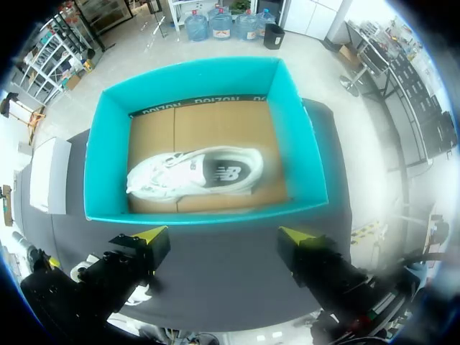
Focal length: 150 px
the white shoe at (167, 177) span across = 7.2 centimeters
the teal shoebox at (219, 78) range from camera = 28.2 centimeters
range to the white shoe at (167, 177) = 24.9 centimeters
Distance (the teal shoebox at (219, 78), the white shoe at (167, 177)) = 23.3 centimeters
